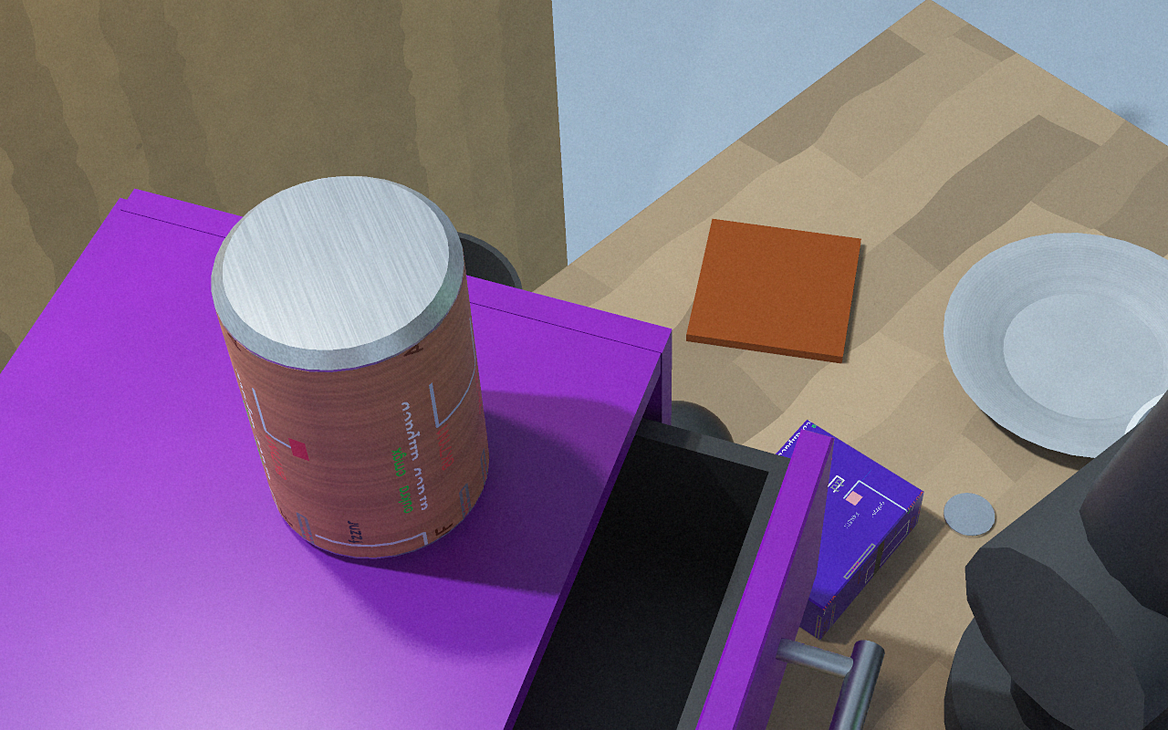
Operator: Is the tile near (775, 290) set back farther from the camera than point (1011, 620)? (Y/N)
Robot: Y
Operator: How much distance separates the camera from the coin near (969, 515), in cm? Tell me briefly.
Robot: Roughly 87.5 centimetres from the viewpoint.
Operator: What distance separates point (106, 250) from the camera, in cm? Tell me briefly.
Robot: Roughly 69.0 centimetres from the viewpoint.
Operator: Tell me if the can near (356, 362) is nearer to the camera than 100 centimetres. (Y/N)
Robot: Y
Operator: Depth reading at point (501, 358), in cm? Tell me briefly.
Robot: 65.3 centimetres from the camera.
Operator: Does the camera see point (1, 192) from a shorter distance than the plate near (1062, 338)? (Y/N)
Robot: N
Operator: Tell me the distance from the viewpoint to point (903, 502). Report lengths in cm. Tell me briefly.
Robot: Estimated at 84.9 centimetres.
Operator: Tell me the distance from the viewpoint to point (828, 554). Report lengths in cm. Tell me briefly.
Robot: Around 83.4 centimetres.
